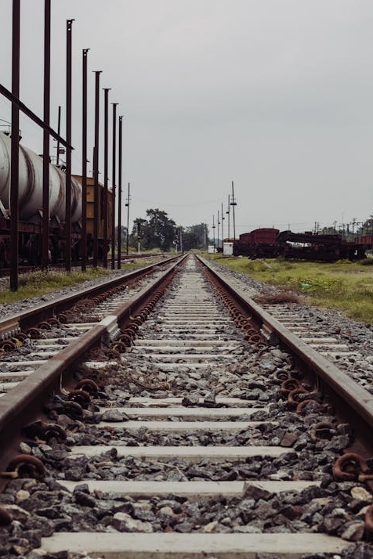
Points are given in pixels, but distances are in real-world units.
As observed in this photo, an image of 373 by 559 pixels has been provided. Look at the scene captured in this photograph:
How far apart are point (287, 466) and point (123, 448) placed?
809 millimetres

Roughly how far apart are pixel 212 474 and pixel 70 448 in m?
0.78

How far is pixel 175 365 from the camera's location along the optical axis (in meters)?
5.06

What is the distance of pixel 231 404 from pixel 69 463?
4.58ft

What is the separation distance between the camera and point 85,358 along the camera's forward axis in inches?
193

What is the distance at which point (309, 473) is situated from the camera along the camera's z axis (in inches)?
106

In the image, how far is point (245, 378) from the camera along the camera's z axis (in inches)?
178

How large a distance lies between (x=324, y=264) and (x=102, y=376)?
28869 millimetres

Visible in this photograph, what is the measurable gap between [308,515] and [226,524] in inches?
12.1

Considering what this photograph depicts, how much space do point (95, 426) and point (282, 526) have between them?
1478 mm

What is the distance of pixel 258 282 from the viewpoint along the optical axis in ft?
59.5

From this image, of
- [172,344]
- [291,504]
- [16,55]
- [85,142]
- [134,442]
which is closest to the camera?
[291,504]

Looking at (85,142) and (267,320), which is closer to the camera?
(267,320)

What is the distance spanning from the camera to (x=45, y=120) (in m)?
17.3

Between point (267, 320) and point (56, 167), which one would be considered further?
point (56, 167)

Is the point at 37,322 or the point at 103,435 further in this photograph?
the point at 37,322

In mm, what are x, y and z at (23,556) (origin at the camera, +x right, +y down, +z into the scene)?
(-508, 861, 1914)

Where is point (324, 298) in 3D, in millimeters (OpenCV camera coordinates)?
(2789, 390, 12478)

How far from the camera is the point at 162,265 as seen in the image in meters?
33.4

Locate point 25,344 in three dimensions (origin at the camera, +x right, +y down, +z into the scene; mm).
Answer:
(-1594, 648, 6092)

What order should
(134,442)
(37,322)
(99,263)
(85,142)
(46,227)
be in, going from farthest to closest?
(99,263), (85,142), (46,227), (37,322), (134,442)

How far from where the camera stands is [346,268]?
92.0 feet

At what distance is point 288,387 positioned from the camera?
13.7 ft
